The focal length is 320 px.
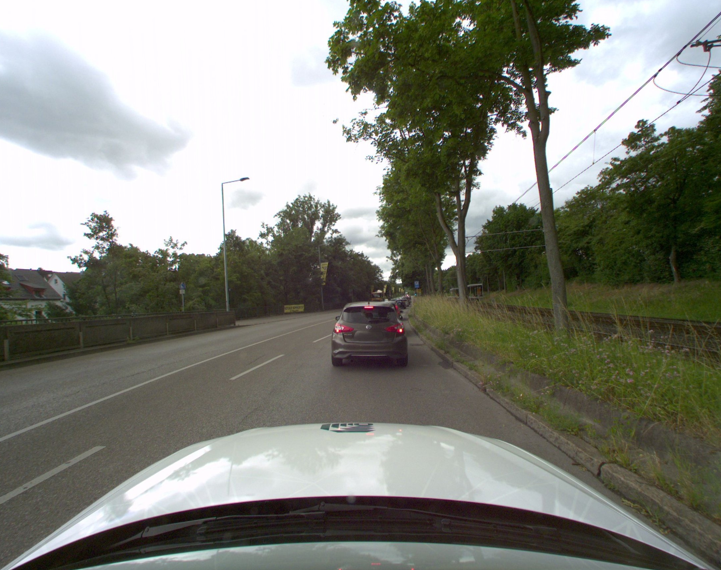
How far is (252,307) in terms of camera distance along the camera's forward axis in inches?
1386

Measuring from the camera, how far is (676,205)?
19.8 m

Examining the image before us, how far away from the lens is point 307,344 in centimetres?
1127

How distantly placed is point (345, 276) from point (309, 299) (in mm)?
16847

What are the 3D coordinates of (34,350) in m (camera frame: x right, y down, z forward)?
(-9.16, 1.80, 8.37)

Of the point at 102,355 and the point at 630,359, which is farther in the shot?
the point at 102,355

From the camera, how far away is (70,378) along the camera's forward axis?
641 centimetres

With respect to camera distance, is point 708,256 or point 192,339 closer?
point 192,339

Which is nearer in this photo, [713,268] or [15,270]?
[15,270]

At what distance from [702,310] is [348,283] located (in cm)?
5001

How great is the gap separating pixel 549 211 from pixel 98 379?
32.3 feet

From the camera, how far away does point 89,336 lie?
33.3 feet

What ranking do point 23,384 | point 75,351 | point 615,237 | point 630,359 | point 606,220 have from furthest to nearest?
point 606,220 → point 615,237 → point 75,351 → point 23,384 → point 630,359

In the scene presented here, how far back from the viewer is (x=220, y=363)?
787 centimetres

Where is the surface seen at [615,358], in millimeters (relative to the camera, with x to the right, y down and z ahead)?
(3003, 870, 3959)

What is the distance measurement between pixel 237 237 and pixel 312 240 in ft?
84.5

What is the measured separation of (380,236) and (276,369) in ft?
65.5

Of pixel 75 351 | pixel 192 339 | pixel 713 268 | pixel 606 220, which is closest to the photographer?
pixel 75 351

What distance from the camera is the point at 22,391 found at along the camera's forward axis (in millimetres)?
5390

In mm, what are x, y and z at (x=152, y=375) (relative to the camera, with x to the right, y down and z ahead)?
(-4539, 1933, 6621)

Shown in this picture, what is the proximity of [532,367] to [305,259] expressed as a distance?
43.0m

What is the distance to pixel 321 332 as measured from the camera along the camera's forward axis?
15805 millimetres

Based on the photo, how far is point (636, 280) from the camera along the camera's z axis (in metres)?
23.9
